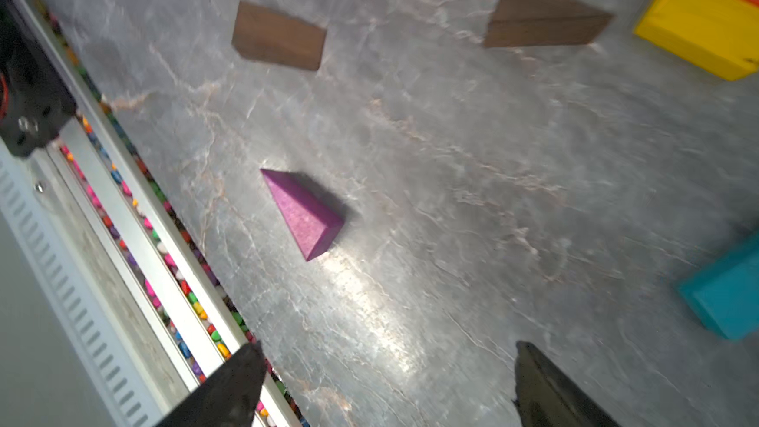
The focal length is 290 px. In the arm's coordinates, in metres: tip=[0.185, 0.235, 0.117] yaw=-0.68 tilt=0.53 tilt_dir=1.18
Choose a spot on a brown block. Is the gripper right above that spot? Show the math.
Brown block: at (273, 38)
Where the gripper would land: (408, 285)
Offset right in the image ≈ -0.092 m
Offset up in the image ≈ 0.157 m
Image right, in the arm's axes = (cos(yaw), sin(yaw)) = (cos(-0.68), sin(-0.68)) = (0.778, -0.629)
Image up, in the arm's axes = (-sin(yaw), cos(yaw)) = (0.629, 0.778)
Move = offset right × image right + offset up × image up = -0.092 × (0.778, -0.629) + 0.157 × (0.629, 0.778) = (0.027, 0.180) m
Goal = tip + move = (0.185, 0.235) + (0.027, 0.180) = (0.212, 0.415) m
Length of the move = √(0.027² + 0.180²) = 0.182 m
Lined up (within 0.02 m)? 0.182 ≥ 0.02, so no
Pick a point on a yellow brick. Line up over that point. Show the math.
Yellow brick: at (718, 31)
Where the gripper would land: (408, 285)
Offset right in the image ≈ 0.167 m
Offset up in the image ≈ 0.137 m
Image right, in the arm's axes = (cos(yaw), sin(yaw)) = (cos(-0.68), sin(-0.68)) = (0.778, -0.629)
Image up, in the arm's axes = (-sin(yaw), cos(yaw)) = (0.629, 0.778)
Move = offset right × image right + offset up × image up = 0.167 × (0.778, -0.629) + 0.137 × (0.629, 0.778) = (0.216, 0.002) m
Goal = tip + move = (0.185, 0.235) + (0.216, 0.002) = (0.401, 0.237) m
Length of the move = √(0.216² + 0.002²) = 0.216 m
Lined up already (within 0.02 m)? 0.216 ≥ 0.02, so no
